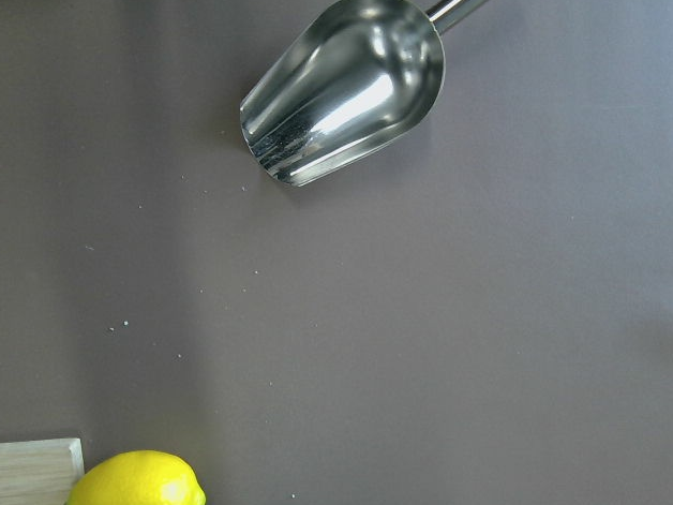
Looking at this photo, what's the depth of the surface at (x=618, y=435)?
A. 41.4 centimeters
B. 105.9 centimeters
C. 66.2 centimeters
A
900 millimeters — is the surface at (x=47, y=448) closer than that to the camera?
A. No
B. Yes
B
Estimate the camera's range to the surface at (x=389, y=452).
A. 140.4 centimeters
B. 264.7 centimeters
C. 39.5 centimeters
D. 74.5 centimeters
C
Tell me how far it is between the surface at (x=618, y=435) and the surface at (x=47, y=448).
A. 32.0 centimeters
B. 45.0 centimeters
B
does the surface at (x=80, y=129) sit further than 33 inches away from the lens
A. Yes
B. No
B
